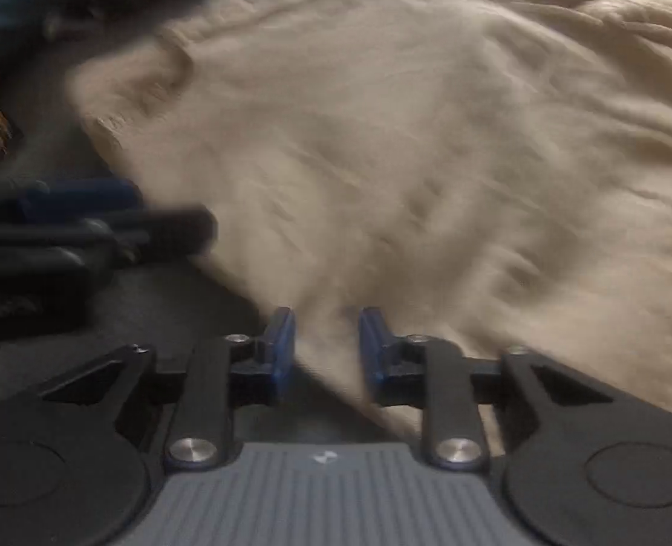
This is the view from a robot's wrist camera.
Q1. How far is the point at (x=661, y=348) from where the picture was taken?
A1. 13.3 centimetres.

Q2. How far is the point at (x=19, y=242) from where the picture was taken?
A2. 9.8 centimetres.

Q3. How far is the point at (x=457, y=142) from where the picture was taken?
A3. 19.3 centimetres.

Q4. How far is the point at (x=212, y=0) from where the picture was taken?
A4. 30.9 centimetres.

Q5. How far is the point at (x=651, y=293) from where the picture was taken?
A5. 14.3 centimetres.

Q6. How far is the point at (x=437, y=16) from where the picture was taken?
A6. 22.8 centimetres.

